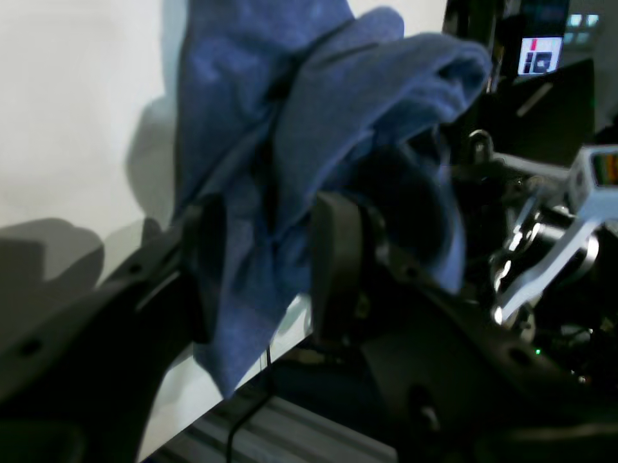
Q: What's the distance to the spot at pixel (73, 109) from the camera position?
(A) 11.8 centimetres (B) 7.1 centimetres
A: A
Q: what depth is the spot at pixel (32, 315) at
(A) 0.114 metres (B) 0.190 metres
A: A
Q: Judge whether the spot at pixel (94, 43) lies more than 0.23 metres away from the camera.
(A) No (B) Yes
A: A
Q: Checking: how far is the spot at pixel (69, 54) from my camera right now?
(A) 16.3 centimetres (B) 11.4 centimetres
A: B
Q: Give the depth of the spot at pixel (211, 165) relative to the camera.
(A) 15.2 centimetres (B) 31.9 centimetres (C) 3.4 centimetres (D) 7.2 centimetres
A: A
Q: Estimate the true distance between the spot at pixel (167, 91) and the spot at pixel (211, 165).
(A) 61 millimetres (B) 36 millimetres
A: B
